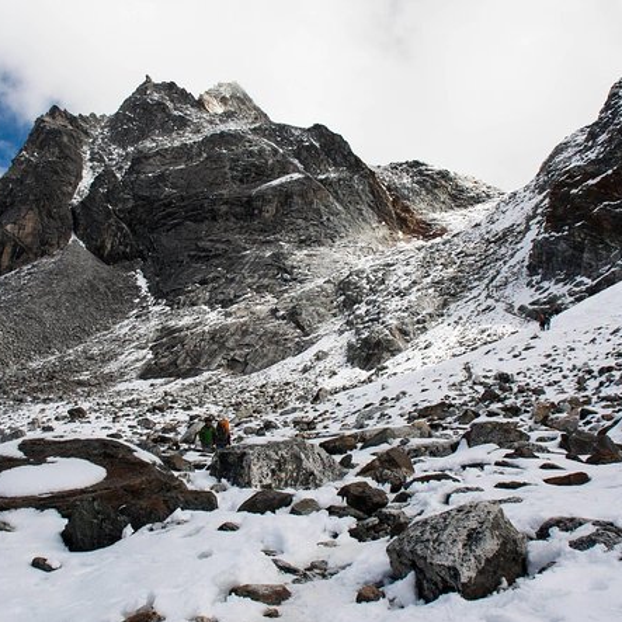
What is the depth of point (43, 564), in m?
6.988
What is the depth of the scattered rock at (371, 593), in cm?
535.9
